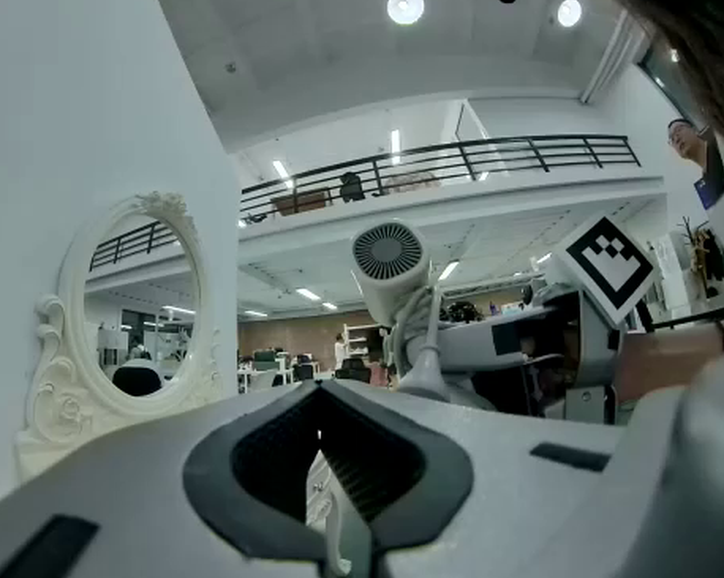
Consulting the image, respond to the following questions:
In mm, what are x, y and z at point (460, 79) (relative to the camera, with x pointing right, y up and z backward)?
(1977, 3675, -3351)

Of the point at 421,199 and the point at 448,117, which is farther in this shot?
the point at 448,117

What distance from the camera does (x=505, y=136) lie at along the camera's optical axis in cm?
349.9

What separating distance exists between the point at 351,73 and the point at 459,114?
227.9 cm

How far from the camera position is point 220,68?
104.80 inches

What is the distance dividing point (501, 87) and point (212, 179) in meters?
5.229

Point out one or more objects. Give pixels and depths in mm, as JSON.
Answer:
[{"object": "hair dryer", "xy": [388, 267], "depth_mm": 191}]

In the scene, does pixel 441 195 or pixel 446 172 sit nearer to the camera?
pixel 441 195

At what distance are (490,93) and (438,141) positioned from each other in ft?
4.610

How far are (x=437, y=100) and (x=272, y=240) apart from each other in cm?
388.3

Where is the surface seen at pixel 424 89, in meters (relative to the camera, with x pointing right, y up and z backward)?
(1.261, 3.458, -3.419)

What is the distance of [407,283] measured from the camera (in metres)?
0.188

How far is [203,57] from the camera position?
93.20 inches

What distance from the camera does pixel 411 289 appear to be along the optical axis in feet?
0.636

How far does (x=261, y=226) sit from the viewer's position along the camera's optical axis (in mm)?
3066

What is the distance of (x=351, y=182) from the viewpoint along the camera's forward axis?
3394mm

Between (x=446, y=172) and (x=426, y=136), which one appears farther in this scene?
(x=426, y=136)

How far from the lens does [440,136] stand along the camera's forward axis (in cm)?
439.8
